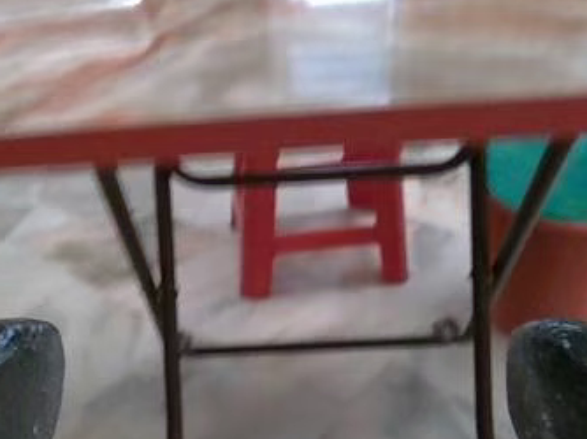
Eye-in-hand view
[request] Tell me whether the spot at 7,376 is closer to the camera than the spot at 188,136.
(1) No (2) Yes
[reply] (2) Yes
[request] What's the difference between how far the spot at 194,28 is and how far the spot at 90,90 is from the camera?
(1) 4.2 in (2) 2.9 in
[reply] (2) 2.9 in
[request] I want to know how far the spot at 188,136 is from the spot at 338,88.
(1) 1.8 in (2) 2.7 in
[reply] (2) 2.7 in
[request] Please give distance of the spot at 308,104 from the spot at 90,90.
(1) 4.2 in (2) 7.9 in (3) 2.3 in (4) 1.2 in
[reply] (1) 4.2 in
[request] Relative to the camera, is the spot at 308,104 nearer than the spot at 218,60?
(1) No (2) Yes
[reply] (2) Yes
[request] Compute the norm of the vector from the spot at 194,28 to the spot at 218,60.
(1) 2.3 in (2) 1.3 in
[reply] (1) 2.3 in
